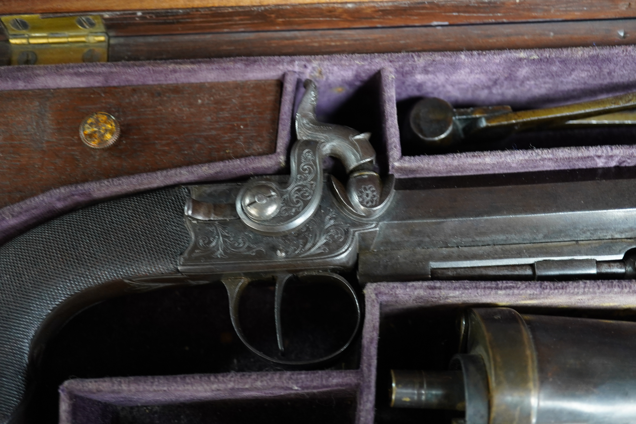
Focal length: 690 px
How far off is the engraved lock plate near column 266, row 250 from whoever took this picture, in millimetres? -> about 263 millimetres
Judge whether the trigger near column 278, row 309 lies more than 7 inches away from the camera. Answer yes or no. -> yes
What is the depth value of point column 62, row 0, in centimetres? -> about 29.4 centimetres
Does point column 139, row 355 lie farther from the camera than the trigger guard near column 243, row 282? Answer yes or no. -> yes
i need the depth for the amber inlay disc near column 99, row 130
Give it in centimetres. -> about 28.5 centimetres
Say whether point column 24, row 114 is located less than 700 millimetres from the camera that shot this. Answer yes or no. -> yes
